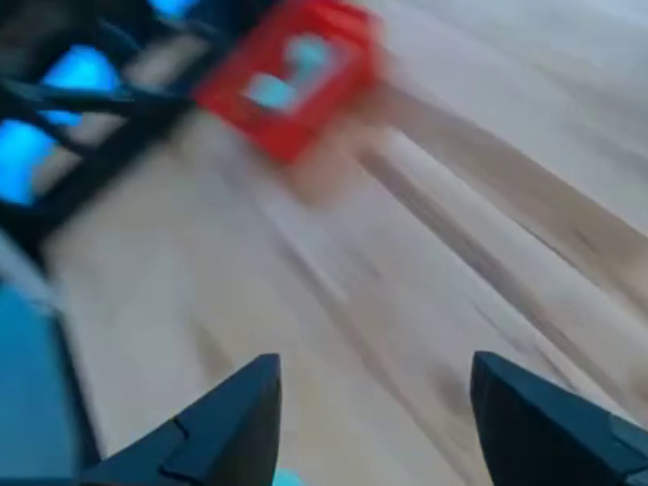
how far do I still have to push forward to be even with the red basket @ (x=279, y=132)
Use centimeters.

Approximately 37.4 centimeters.

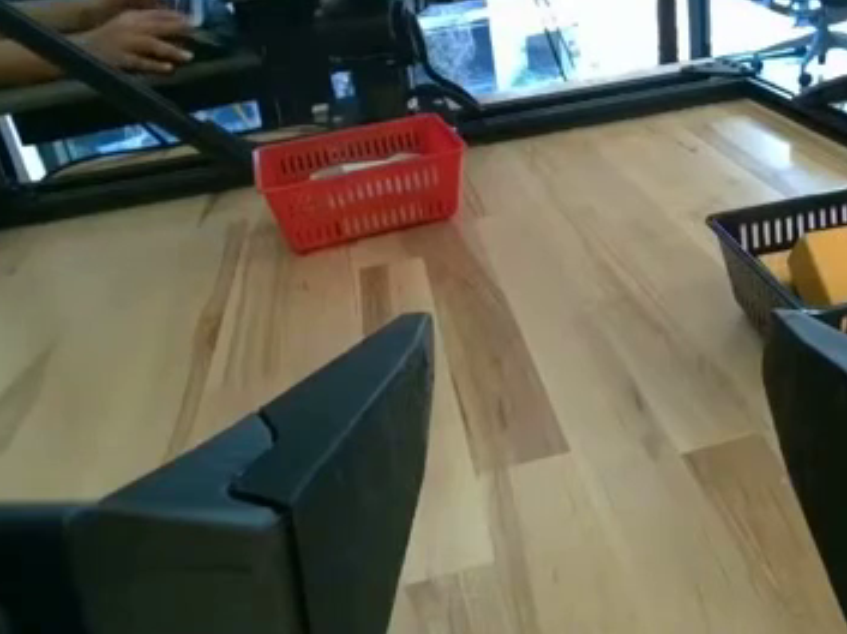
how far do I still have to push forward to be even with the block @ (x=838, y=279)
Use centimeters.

Approximately 24.6 centimeters.

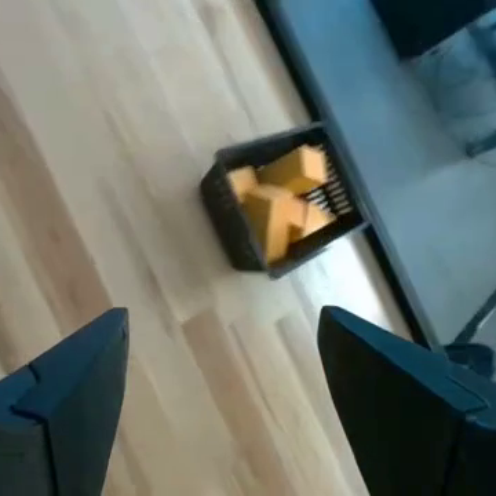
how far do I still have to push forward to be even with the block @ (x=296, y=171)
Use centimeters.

Approximately 30.6 centimeters.

